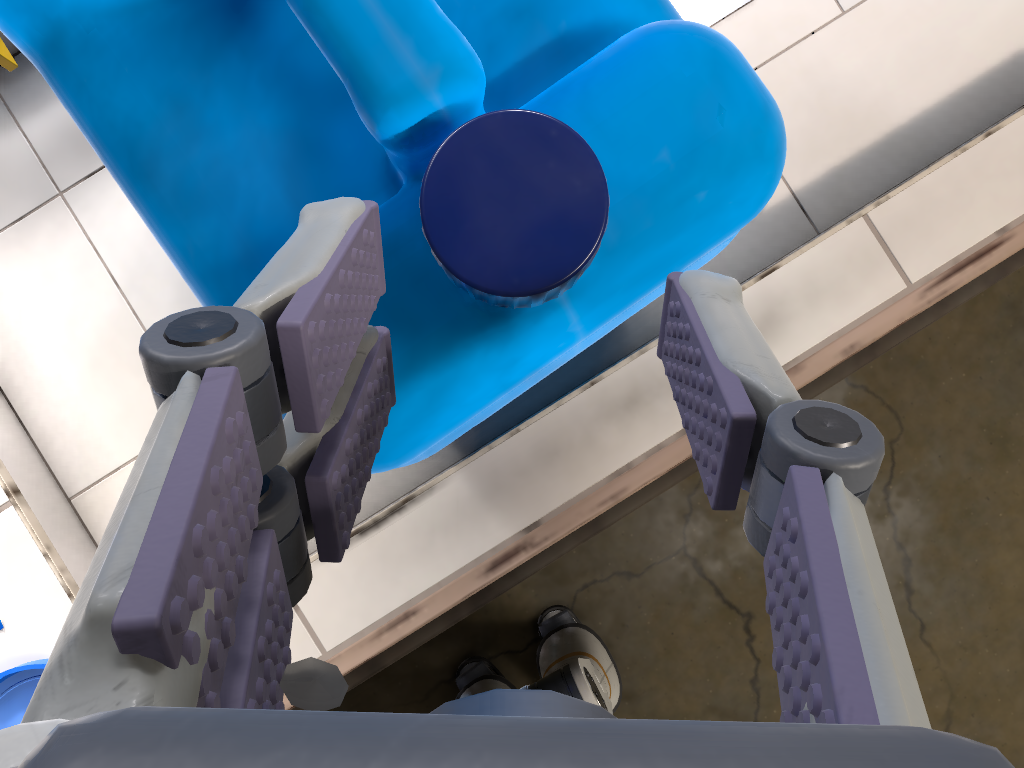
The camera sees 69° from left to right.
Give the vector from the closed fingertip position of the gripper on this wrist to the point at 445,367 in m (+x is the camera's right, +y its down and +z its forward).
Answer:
(-0.018, 0.001, 0.046)

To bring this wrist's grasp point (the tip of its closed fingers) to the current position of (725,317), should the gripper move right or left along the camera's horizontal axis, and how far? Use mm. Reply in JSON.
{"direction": "right", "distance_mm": 34}

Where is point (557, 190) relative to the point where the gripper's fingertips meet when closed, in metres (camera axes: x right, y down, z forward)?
(0.007, -0.034, 0.017)

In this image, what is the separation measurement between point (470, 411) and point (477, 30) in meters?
0.11

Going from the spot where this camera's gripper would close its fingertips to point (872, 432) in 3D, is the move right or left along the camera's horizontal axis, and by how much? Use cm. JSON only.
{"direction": "right", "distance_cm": 4.5}

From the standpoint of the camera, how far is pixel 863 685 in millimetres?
67

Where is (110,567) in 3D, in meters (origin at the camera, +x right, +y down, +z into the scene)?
(-0.033, 0.015, 0.060)

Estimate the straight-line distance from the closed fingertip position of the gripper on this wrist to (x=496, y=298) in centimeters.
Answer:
2.8

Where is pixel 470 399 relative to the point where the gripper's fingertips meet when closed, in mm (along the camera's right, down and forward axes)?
(-13, 9, 54)

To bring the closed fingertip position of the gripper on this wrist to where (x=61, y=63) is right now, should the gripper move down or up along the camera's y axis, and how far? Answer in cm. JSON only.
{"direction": "up", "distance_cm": 8.7}

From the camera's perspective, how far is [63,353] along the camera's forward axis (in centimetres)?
52.7

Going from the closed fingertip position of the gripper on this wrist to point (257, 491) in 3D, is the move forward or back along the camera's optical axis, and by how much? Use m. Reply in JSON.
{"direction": "back", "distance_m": 0.040}

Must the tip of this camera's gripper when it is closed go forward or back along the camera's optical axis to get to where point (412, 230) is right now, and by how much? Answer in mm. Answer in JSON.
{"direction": "forward", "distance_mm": 45}

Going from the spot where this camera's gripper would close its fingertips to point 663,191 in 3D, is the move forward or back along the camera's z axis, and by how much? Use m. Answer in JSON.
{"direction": "forward", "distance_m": 0.044}

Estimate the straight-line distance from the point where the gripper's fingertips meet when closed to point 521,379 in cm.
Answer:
6.2

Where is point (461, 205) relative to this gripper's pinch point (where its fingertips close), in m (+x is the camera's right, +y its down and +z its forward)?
(-0.012, -0.031, 0.017)

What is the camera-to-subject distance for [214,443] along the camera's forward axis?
75 millimetres

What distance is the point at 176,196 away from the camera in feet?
0.69

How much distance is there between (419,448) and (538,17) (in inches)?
4.89

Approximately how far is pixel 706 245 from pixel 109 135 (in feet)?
0.56
